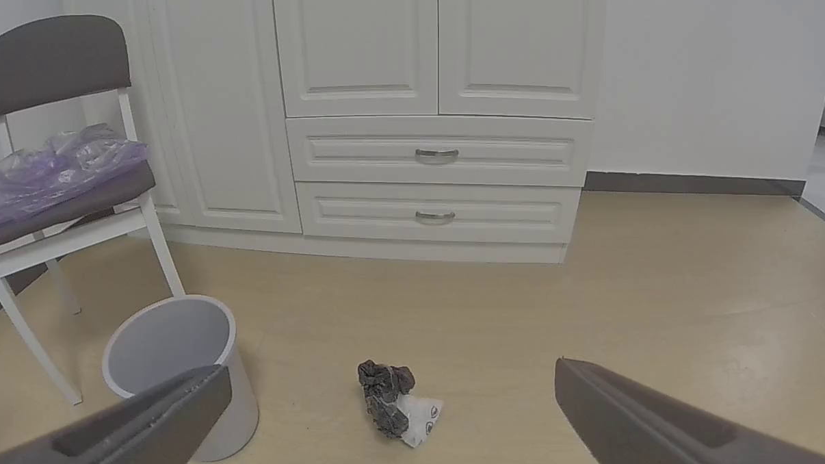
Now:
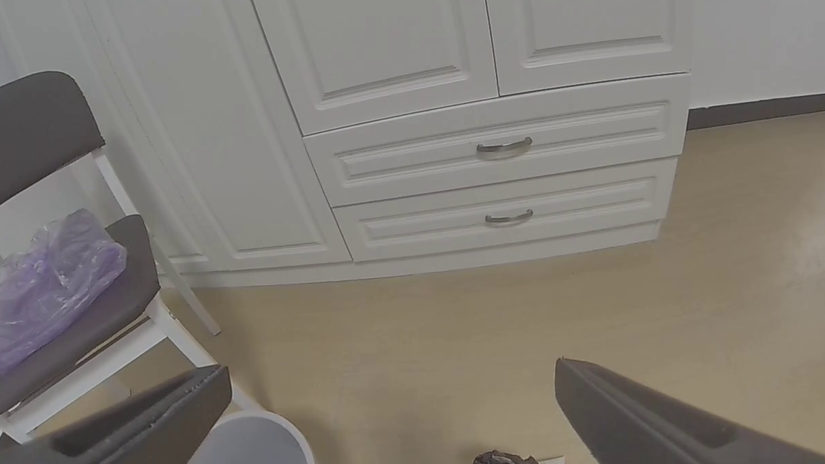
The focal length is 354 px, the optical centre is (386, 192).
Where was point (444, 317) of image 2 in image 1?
[367, 290]
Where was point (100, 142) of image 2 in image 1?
[127, 83]
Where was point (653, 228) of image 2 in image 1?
[559, 251]
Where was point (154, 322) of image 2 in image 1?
[142, 211]
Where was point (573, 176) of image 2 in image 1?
[490, 190]
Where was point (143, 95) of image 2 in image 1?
[169, 59]
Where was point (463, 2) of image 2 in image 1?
[422, 40]
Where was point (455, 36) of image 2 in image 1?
[412, 64]
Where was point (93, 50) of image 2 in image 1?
[139, 13]
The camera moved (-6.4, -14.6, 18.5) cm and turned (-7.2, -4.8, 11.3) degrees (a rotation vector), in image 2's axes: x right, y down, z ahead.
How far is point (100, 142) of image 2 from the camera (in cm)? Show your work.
Match in image 1: (127, 83)
Lens distortion: too large to triangulate
Estimated depth ~ 60.8 cm
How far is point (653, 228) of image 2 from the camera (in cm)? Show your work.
Match in image 1: (559, 251)
Lens distortion: too large to triangulate
Estimated depth ~ 75.7 cm
